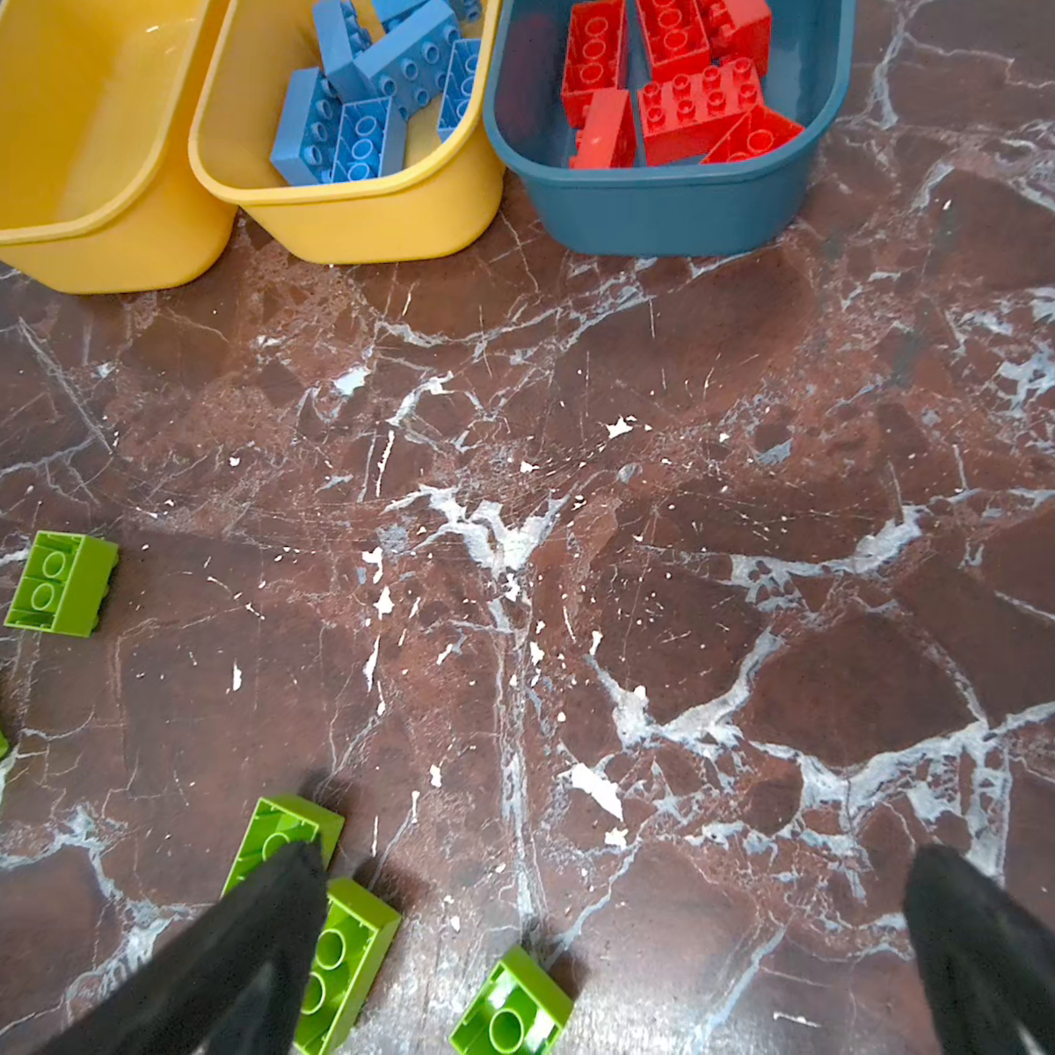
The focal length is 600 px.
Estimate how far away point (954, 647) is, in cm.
24.6
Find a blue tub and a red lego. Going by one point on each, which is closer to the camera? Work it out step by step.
Blue tub: pixel (672, 210), depth ≈ 27.5 cm
Red lego: pixel (690, 107), depth ≈ 31.1 cm
Compare the depths: 27.5 < 31.1
Closer to the camera: blue tub
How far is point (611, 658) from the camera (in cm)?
26.9
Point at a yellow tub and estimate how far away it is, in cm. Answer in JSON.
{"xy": [62, 185], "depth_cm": 40.7}
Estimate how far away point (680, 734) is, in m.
0.255
